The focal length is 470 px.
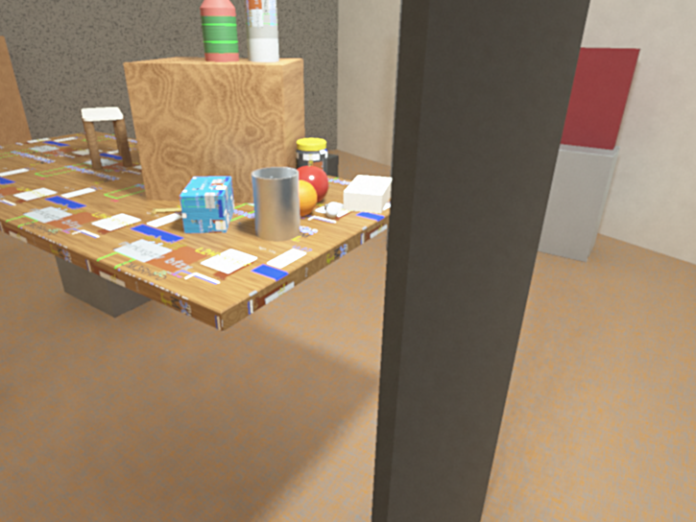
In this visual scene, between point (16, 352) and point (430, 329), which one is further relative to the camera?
point (16, 352)

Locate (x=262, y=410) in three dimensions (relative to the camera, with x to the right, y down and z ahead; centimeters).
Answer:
(-29.7, 51.8, 163.5)

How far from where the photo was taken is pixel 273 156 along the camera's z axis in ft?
2.933

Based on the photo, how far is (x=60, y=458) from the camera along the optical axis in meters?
1.428

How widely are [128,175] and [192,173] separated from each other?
294 millimetres

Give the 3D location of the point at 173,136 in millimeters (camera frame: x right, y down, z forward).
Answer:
(-330, -235, 890)

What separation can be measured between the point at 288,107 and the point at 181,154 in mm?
223

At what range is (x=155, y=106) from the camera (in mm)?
868

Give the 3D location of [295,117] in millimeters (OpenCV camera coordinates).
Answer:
(-109, -294, 972)

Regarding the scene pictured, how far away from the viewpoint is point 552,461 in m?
1.471

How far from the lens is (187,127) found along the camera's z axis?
88.1 centimetres

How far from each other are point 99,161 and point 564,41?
3.366 feet

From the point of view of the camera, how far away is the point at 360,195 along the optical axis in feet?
2.925

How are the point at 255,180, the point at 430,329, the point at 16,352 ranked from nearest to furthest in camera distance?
1. the point at 430,329
2. the point at 255,180
3. the point at 16,352

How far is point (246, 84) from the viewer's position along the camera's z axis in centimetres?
84.2

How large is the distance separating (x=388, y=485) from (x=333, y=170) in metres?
2.531

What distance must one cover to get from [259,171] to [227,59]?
27.5 centimetres

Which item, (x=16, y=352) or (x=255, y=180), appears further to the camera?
(x=16, y=352)

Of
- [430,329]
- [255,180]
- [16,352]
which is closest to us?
[430,329]

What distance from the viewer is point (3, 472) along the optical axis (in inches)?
54.15

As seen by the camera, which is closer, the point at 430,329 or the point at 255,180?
the point at 430,329

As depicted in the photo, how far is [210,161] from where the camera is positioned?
90.6 centimetres

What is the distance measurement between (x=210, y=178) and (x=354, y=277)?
1732 mm
